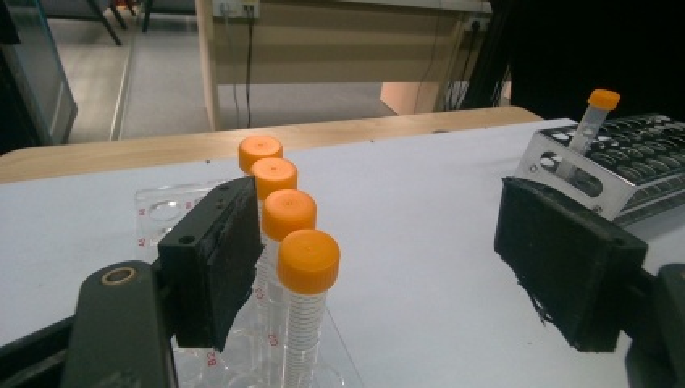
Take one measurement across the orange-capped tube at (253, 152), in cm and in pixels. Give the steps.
Physical size ~ 2.0 cm
Endpoints: (240, 160), (277, 139)
Size in the image = sqrt((277 - 240)**2 + (160 - 139)**2) = 43 px
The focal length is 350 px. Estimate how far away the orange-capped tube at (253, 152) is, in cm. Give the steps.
Depth = focal length * physical size / size in the image = 350 * 2.0 / 43 = 16.3 cm
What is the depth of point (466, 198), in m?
0.373
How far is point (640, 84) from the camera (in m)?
0.982
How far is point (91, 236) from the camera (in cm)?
26.7
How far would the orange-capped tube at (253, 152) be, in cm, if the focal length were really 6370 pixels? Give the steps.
Depth = focal length * physical size / size in the image = 6370 * 2.0 / 43 = 296.3 cm
